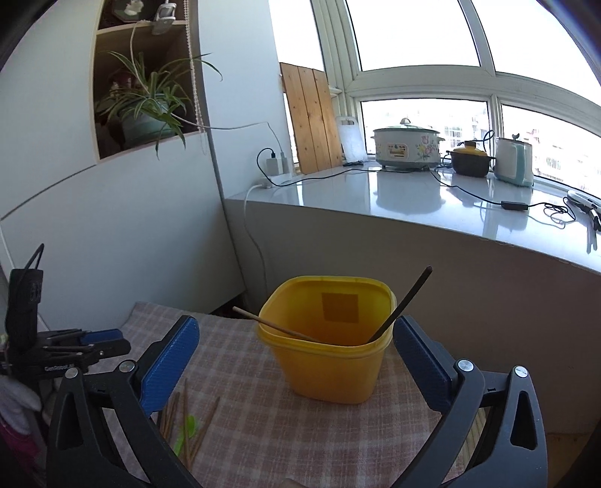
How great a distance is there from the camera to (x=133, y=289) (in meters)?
0.475

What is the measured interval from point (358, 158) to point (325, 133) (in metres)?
0.225

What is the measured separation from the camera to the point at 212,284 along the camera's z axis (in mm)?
655

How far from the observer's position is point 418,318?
33.5 cm

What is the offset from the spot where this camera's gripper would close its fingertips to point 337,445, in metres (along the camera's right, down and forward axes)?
(0.047, 0.192, 0.068)

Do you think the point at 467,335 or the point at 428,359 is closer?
the point at 428,359

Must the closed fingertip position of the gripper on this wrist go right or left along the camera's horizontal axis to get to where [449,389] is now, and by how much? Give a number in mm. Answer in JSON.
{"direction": "right", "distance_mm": 50}

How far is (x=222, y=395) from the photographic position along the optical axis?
10.98 inches

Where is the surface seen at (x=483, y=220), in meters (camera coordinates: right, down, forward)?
(0.288, -0.046, 0.268)

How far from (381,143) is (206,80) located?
590mm

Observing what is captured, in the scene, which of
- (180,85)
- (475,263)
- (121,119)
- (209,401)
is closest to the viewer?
(475,263)

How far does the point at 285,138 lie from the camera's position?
2.340 feet

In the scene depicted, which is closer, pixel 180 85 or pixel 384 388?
pixel 384 388

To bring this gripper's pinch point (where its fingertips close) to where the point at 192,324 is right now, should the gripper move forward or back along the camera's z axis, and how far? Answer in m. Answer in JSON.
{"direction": "back", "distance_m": 0.033}

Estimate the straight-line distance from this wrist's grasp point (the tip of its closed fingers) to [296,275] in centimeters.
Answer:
38.5

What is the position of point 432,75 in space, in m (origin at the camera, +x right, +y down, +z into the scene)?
(0.549, -0.705, 0.611)

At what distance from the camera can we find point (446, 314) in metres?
0.295

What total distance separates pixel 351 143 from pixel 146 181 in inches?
33.11

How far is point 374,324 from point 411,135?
2.074 feet

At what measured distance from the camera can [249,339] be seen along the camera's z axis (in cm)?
38.1

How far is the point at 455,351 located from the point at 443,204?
0.848 feet

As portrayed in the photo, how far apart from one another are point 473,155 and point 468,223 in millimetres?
502

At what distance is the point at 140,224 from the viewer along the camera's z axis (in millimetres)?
461

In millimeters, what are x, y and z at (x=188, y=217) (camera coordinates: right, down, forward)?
(-281, -83, 555)

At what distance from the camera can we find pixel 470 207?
0.322 metres

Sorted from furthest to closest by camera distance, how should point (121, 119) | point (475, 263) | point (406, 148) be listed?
1. point (406, 148)
2. point (121, 119)
3. point (475, 263)
